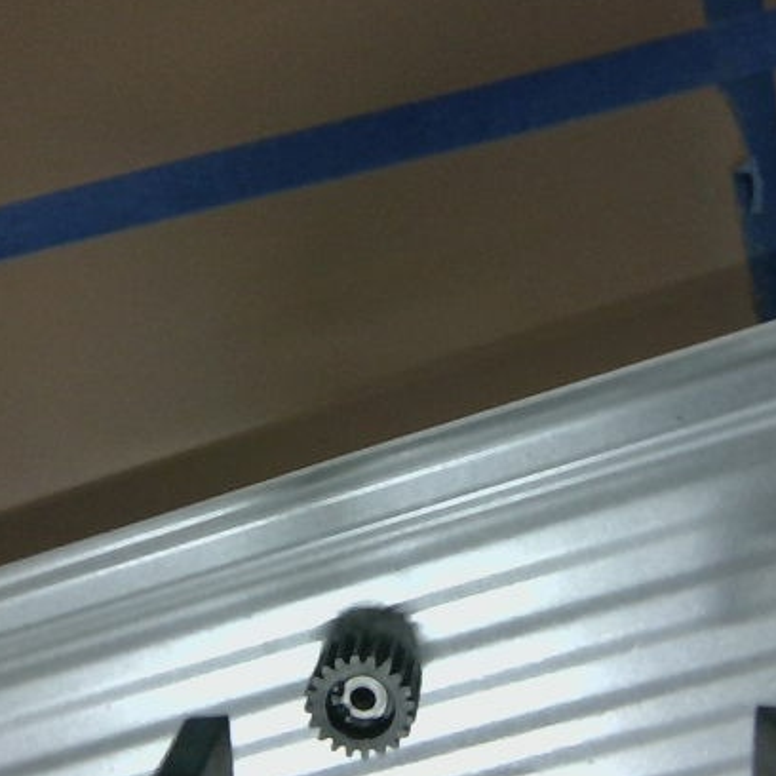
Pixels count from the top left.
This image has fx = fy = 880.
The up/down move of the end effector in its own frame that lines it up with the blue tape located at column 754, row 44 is 12.4cm up.
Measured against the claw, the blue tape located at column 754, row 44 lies right.
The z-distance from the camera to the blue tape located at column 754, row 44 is 15.6cm.
